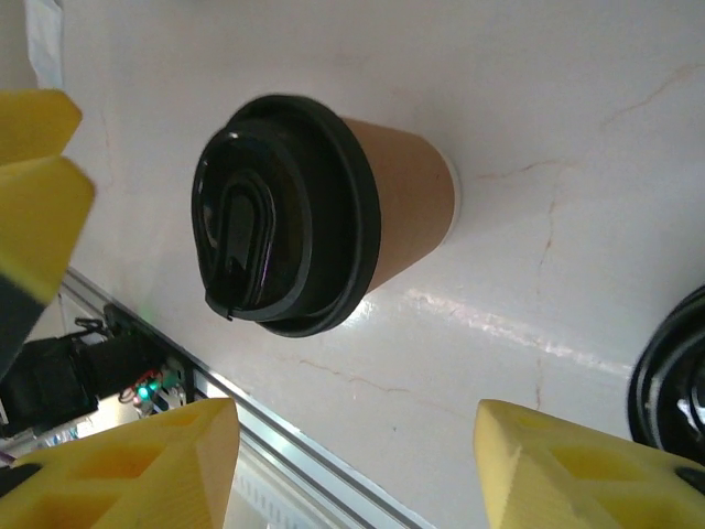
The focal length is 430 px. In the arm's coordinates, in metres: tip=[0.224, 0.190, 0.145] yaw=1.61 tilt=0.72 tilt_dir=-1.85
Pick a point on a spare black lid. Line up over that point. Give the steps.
Spare black lid: at (674, 386)
Going straight down, the gripper lands at: (546, 281)
Offset right in the image ≈ 0.052 m
Offset up in the image ≈ -0.014 m
Image right, in the arm's axes = (cos(yaw), sin(yaw)) = (cos(1.61), sin(1.61)) = (-0.039, 0.999)
Image up, in the arm's axes = (-sin(yaw), cos(yaw)) = (-0.999, -0.039)
Move = offset right · image right + offset up · image up = 0.052 · (-0.039, 0.999) + (-0.014) · (-0.999, -0.039) = (0.012, 0.052) m
Target = tip + move = (0.224, 0.190) + (0.012, 0.052) = (0.236, 0.242) m
Distance to move = √(0.012² + 0.052²) = 0.053 m
Already lined up (within 0.02 m)? 0.053 ≥ 0.02, so no
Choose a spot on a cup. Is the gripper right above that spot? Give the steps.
Cup: at (410, 203)
Going straight down, the gripper lands at: (546, 281)
Offset right in the image ≈ -0.037 m
Offset up in the image ≈ 0.037 m
Image right, in the arm's axes = (cos(yaw), sin(yaw)) = (cos(1.61), sin(1.61)) = (-0.039, 0.999)
Image up, in the arm's axes = (-sin(yaw), cos(yaw)) = (-0.999, -0.039)
Move = offset right · image right + offset up · image up = -0.037 · (-0.039, 0.999) + 0.037 · (-0.999, -0.039) = (-0.036, -0.038) m
Target = tip + move = (0.224, 0.190) + (-0.036, -0.038) = (0.188, 0.152) m
Distance to move = √((-0.036)² + (-0.038)²) = 0.052 m
Lined up (within 0.02 m)? 0.052 ≥ 0.02, so no
